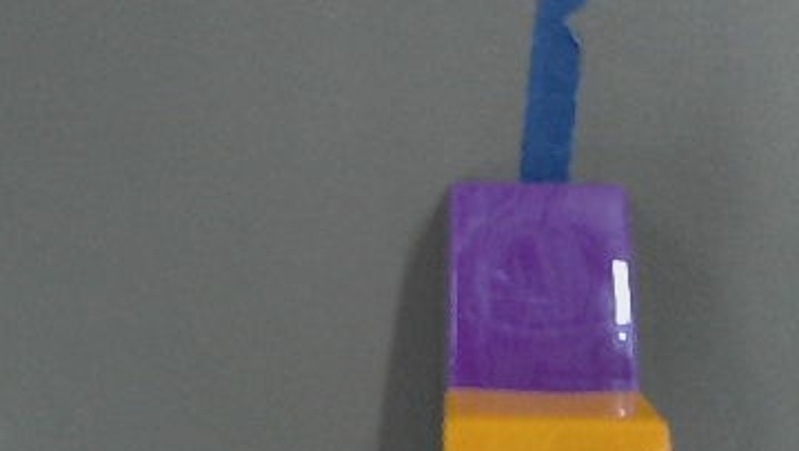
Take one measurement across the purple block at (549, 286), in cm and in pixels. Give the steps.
Real span ≈ 3.0 cm
Endpoints: (451, 286), (629, 286)
Span in the image = 629 - 451 = 178 px
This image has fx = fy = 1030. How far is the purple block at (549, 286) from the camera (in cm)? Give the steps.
Distance from the camera = focal length · real span / span in the image = 1030 · 3.0 / 178 = 17.4 cm
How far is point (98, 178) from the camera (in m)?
0.201
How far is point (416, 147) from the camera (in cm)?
20.0
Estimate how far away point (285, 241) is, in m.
0.200
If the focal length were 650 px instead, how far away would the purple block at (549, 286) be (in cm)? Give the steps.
Distance from the camera = focal length · real span / span in the image = 650 · 3.0 / 178 = 11.0 cm
